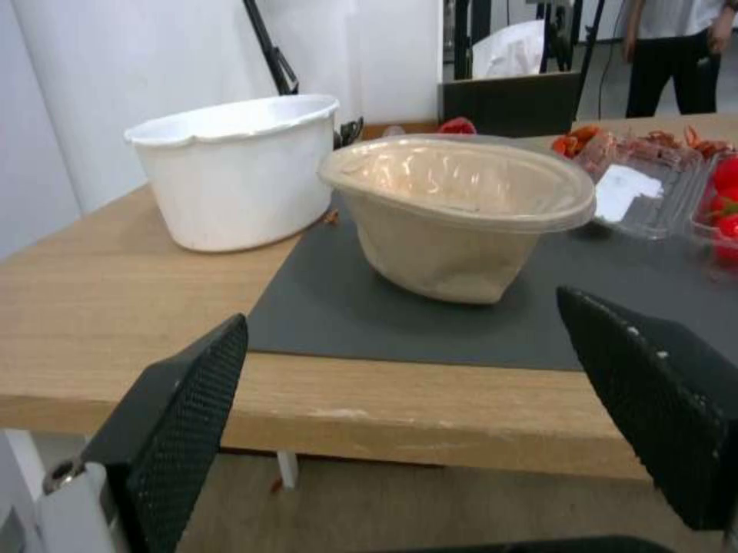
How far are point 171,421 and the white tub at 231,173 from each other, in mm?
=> ~293 mm
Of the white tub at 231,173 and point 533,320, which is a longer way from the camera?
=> The white tub at 231,173
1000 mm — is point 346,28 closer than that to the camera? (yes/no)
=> Yes
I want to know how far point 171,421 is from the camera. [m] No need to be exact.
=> ~0.08 m
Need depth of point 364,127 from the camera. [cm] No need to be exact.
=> ~76 cm
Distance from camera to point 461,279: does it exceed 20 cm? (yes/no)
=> Yes
